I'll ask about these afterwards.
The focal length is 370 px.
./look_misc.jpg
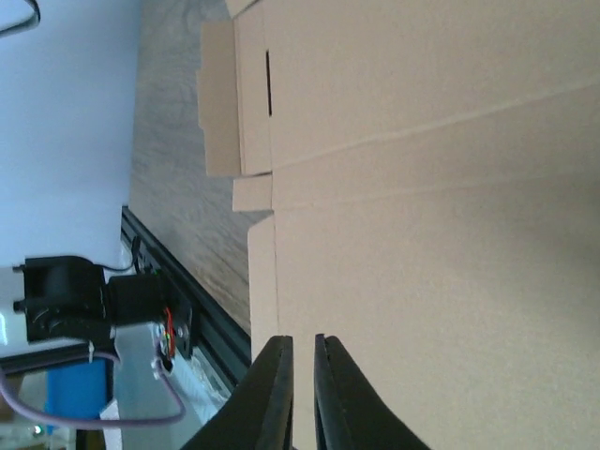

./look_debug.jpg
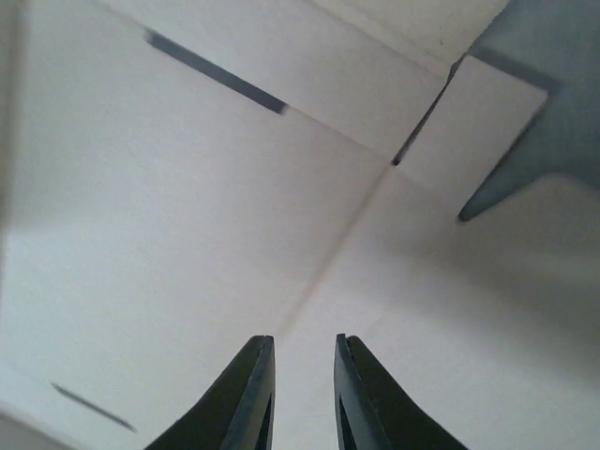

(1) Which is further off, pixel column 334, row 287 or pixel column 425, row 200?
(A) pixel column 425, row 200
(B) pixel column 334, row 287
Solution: (B)
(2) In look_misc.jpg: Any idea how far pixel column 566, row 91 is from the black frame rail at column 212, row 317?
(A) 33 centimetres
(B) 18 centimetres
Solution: (A)
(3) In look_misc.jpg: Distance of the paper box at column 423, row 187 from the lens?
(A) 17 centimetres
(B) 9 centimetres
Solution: (A)
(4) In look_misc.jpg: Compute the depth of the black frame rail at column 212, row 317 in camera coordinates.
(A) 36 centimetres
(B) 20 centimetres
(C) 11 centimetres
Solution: (A)
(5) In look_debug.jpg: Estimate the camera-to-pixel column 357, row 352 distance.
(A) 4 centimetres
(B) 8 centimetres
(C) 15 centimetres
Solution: (B)
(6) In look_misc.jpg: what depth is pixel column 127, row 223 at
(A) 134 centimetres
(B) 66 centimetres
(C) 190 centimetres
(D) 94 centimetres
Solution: (B)
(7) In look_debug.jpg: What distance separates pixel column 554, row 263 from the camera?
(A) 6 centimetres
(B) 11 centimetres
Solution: (B)
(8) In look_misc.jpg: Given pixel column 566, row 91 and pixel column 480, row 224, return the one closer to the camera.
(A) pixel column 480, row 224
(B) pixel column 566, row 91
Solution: (B)
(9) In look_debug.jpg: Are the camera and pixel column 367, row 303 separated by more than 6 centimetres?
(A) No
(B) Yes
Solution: (B)
